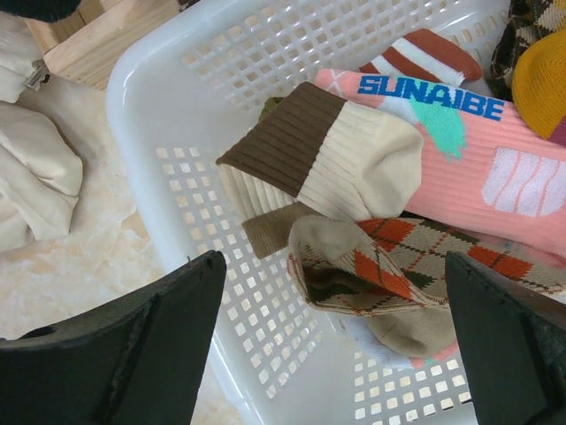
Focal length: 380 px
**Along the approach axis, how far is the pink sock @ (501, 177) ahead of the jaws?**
About 86mm

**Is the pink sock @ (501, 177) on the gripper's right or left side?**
Right

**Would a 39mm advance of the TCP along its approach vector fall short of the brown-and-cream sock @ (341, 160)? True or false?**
True

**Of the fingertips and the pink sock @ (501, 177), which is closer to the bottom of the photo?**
The fingertips

